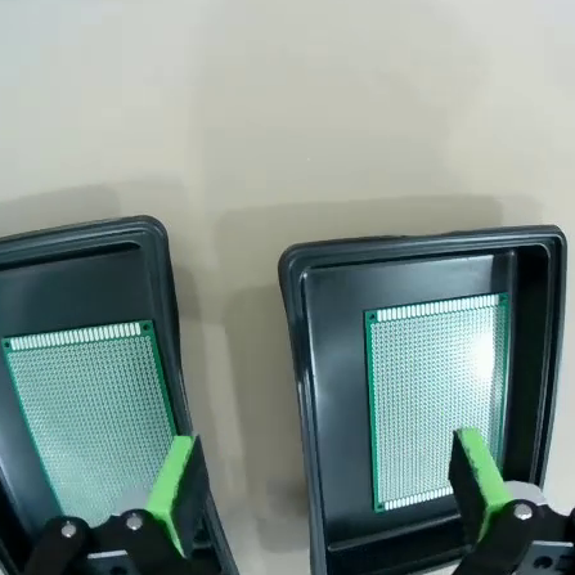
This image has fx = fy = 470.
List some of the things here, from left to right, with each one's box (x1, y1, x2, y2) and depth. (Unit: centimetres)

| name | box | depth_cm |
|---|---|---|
| green perforated circuit board | [3, 322, 176, 526] | 20.0 |
| green perforated circuit board | [364, 295, 509, 512] | 23.8 |

